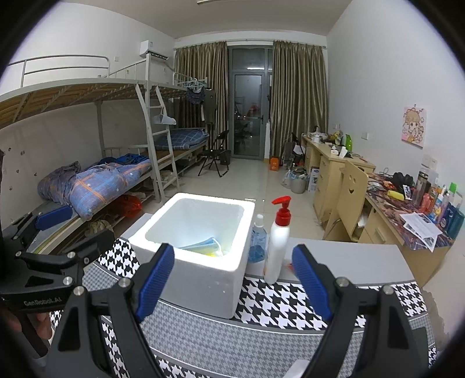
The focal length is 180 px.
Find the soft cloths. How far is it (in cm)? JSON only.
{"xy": [203, 247], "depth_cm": 37.5}
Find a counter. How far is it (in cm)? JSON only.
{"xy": [349, 262], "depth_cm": 38.9}
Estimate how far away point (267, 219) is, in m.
1.901
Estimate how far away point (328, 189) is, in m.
1.619
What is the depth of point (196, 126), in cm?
366.2
